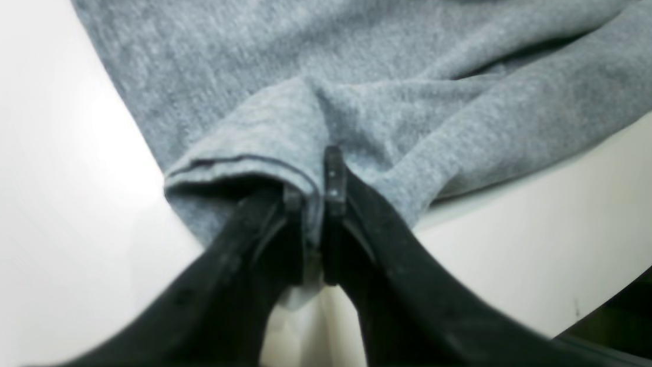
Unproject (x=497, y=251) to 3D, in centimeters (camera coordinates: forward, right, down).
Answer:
(17.9, 9.5, 3.8)

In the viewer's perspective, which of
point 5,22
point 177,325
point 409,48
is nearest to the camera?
point 177,325

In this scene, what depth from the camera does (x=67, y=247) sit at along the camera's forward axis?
4.40 inches

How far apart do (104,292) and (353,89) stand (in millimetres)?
129

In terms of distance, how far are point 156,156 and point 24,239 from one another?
5.2 centimetres

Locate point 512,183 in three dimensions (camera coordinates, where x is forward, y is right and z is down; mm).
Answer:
(187, 108, 0)

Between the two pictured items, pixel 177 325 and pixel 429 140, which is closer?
pixel 177 325

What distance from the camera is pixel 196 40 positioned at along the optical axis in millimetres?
134

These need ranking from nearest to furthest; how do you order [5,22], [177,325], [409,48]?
1. [177,325]
2. [5,22]
3. [409,48]

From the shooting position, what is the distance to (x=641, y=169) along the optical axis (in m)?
0.23

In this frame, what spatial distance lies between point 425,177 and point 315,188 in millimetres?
70

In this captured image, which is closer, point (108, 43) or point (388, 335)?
point (388, 335)

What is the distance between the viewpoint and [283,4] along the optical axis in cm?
14.9

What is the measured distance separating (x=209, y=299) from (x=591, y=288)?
0.24 metres

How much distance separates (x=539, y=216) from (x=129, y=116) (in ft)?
0.72

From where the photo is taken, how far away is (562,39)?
203mm

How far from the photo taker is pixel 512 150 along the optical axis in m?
0.17

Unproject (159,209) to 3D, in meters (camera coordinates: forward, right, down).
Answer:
(0.123, -0.066, 0.010)

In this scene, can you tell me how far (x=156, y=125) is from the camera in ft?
0.41

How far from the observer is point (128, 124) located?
12.3cm

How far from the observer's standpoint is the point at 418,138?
156 mm

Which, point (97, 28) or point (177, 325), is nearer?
point (177, 325)
